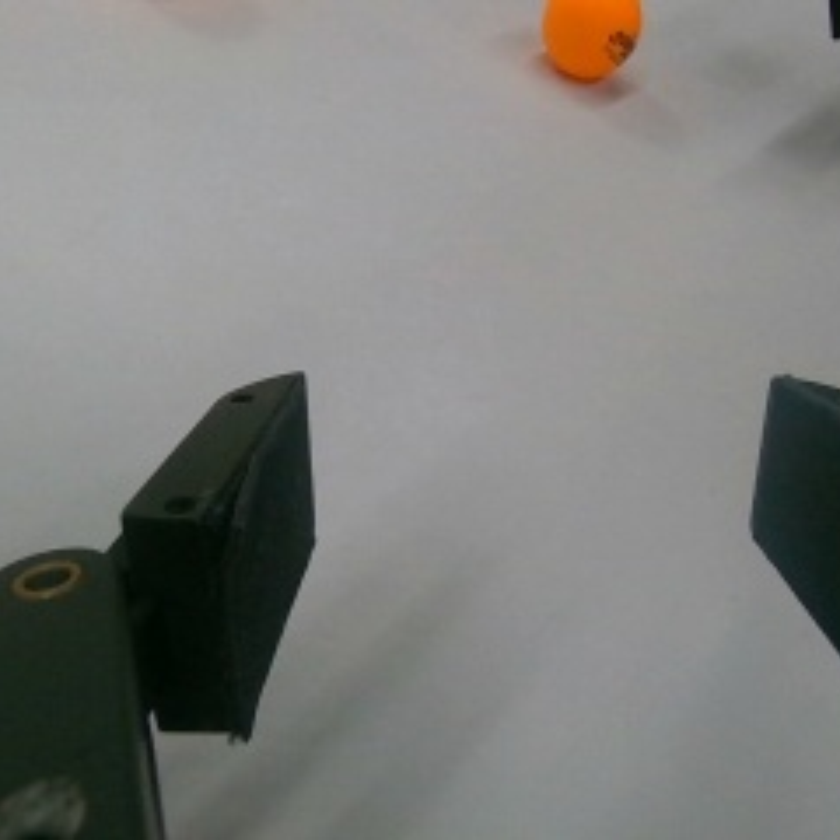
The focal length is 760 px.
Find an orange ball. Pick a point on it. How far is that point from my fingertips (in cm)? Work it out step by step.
Where the fingertips would meet: at (527, 463), depth ~ 11.2 cm
Orange ball: at (579, 50), depth ~ 30.1 cm
Forward = object depth - fingertip depth = 30.1 - 11.2 = 18.9 cm
Right of the fingertips ~ 3.9 cm
Down from the fingertips ~ -15.3 cm
Straight-line distance = sqrt(forward**2 + right**2 + down**2) = sqrt(18.9**2 + 3.9**2 + (-15.3)**2) = 24.6 cm
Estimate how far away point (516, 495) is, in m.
0.18
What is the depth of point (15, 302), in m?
0.18
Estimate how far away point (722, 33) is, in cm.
38.5
